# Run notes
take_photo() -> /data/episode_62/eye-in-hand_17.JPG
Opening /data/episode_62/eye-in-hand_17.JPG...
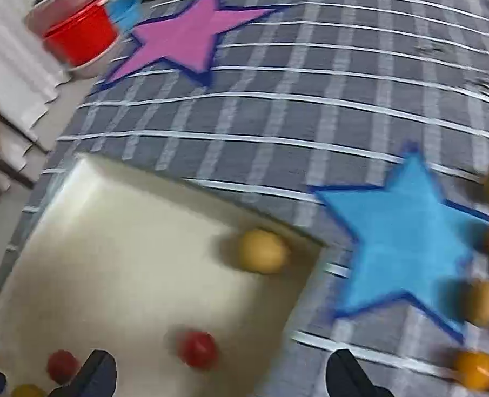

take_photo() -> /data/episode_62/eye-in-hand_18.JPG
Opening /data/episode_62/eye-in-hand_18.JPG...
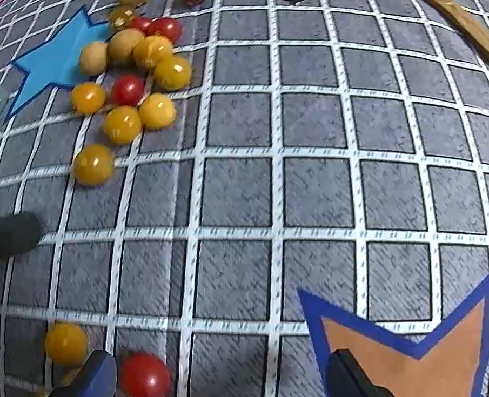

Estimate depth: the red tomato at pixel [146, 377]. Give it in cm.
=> 11.8 centimeters
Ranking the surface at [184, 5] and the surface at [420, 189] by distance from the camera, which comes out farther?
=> the surface at [184, 5]
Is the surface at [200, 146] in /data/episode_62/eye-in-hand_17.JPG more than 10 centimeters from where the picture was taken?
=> yes
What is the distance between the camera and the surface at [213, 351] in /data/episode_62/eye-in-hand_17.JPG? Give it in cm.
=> 16.7 centimeters
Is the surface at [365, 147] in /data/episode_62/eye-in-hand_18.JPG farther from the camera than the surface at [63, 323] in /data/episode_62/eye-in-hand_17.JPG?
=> no
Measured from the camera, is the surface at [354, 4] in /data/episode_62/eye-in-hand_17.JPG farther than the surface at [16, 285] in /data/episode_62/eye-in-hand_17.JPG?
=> yes
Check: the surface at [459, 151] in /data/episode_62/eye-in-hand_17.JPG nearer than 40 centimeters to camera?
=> yes
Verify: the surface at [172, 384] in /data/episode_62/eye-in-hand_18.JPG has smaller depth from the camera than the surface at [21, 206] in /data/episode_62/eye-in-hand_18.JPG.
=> yes
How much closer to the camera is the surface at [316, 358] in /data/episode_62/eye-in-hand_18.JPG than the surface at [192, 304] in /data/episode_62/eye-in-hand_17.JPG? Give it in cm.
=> 6.3 centimeters
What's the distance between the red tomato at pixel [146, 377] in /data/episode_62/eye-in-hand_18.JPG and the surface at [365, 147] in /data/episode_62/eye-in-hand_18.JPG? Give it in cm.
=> 15.2 centimeters
